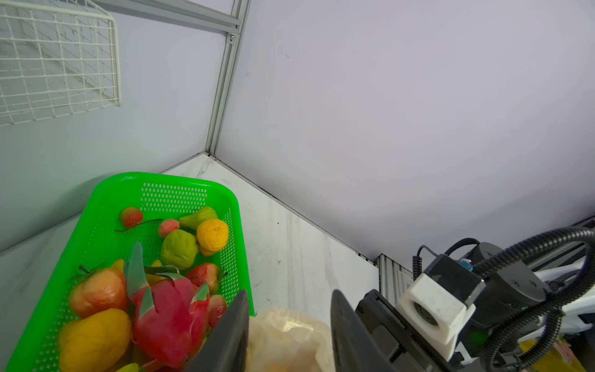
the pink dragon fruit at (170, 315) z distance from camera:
27.3 cm
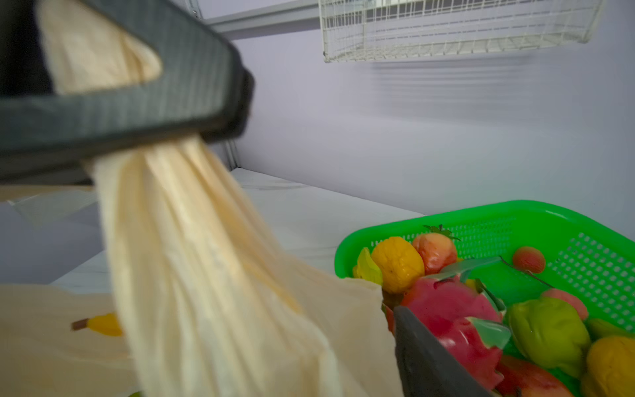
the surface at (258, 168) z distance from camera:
77.2 cm
